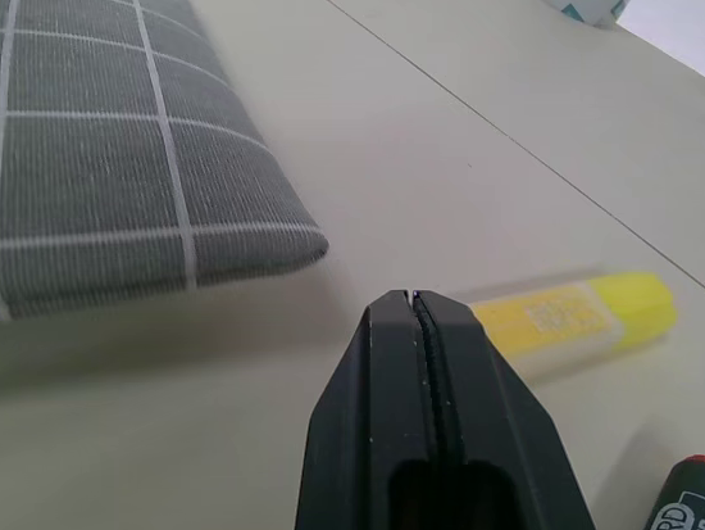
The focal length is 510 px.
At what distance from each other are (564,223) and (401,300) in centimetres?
15.8

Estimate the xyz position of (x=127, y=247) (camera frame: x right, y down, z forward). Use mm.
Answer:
(-48, -4, 110)

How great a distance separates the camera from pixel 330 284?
0.148 metres

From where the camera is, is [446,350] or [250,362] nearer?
[446,350]

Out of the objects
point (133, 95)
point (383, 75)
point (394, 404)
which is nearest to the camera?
point (394, 404)

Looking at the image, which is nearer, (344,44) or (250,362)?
(250,362)

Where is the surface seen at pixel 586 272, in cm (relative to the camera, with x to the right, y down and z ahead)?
(9.1, 0.3, 19.7)

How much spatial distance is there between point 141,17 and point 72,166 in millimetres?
96

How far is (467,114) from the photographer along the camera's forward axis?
0.274m

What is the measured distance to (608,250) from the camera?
0.705 ft

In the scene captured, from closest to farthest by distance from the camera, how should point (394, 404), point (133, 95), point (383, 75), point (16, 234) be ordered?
1. point (394, 404)
2. point (16, 234)
3. point (133, 95)
4. point (383, 75)

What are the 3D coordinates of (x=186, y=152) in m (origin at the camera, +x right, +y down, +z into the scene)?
(-0.044, -0.030, 0.138)

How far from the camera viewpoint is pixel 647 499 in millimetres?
137

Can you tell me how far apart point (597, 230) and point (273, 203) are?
158 mm

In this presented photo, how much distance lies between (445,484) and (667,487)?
11.3cm

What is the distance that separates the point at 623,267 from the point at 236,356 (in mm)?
167

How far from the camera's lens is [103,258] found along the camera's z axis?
0.351 ft

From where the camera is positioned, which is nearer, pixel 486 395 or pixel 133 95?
pixel 486 395

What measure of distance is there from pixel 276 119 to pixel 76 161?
0.097 metres

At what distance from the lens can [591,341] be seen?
162mm

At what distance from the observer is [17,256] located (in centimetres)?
10.2

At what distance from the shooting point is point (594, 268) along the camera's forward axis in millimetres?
201

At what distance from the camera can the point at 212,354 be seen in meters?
0.119
